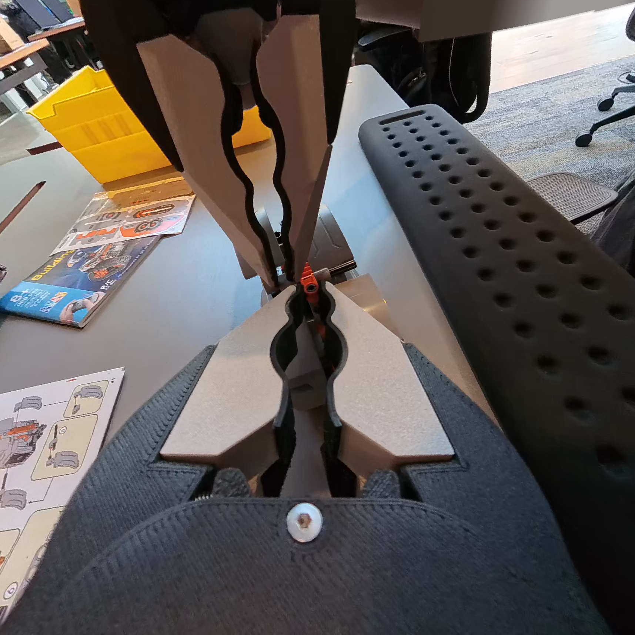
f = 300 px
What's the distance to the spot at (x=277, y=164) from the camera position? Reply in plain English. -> About 5.2 in from the camera.
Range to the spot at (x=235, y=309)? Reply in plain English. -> Maybe 9.4 in.
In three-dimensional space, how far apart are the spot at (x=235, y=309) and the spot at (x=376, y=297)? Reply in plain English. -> Around 5.2 in, point to point.
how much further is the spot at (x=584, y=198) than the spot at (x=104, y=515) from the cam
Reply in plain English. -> It's 13.0 in deeper.
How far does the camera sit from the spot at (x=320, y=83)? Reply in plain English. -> The camera is 4.5 in from the spot at (x=320, y=83).
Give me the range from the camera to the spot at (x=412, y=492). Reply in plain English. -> Estimated at 2.3 in.
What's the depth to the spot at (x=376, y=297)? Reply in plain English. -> Looks like 5.8 in.
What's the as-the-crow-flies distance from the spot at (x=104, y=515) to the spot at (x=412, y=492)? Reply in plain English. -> Approximately 2.3 in.
